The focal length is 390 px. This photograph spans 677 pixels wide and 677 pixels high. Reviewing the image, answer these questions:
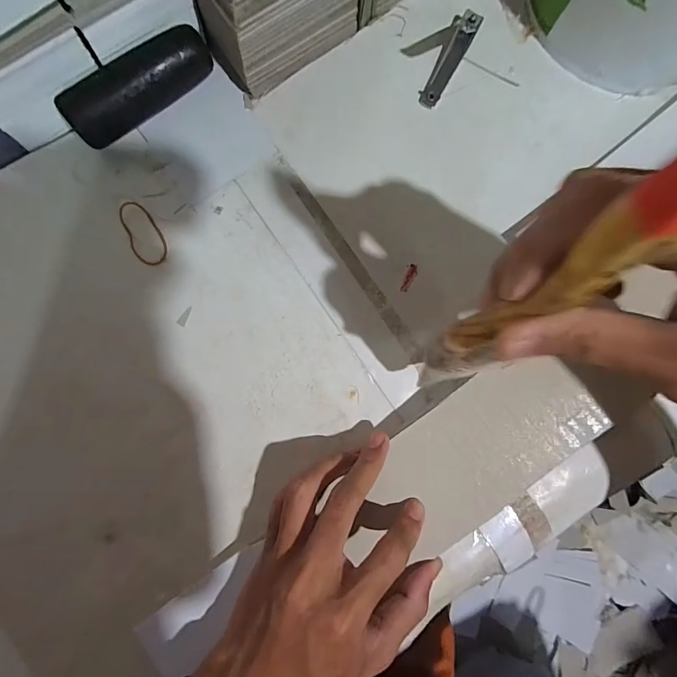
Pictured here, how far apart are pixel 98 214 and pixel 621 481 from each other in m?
0.424

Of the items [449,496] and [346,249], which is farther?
[346,249]

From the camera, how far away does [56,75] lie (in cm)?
25.4

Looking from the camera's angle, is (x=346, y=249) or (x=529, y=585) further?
(x=529, y=585)

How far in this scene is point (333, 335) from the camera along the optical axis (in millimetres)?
274

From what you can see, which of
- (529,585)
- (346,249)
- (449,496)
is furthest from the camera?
(529,585)

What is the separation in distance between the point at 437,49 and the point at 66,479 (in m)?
0.409

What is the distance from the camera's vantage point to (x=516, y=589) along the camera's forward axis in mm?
899

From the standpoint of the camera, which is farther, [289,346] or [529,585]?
[529,585]

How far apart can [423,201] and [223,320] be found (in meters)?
0.168

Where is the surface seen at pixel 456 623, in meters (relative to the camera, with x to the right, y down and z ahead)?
(0.261, 0.628, 0.854)

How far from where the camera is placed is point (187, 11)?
0.270 meters

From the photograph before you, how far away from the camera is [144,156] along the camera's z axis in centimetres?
28.8

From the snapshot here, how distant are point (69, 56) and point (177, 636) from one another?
37.9 cm

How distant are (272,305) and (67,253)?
146 mm

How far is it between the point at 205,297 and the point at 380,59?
0.220 metres

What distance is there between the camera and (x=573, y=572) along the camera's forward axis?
0.898 meters

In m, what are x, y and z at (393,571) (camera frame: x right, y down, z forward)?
(0.030, 0.124, 0.207)

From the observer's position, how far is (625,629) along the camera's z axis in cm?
87.7

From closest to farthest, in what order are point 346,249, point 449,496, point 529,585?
point 449,496 < point 346,249 < point 529,585

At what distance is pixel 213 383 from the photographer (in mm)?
272

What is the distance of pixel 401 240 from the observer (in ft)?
0.923

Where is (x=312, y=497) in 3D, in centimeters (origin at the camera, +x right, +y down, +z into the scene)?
(-1.5, 9.3, 22.6)
